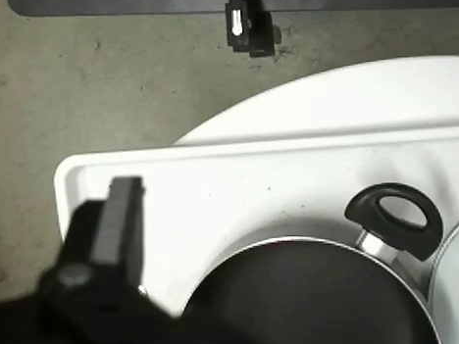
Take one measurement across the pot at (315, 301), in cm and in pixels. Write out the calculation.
Real size ≈ 22.9 cm
Edges: (202, 279), (427, 274)
Size in pixels = √((427 - 202)² + (279 - 274)²) = 225 px
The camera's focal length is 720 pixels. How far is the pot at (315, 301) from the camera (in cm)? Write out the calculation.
Distance from the camera = focal length × real size / size in pixels = 720 × 22.9 / 225 = 73.3 cm
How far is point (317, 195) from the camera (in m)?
0.747
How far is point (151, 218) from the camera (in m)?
0.790
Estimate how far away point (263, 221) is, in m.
0.763
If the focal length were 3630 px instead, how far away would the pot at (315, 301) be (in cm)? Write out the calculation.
Distance from the camera = focal length × real size / size in pixels = 3630 × 22.9 / 225 = 369.5 cm
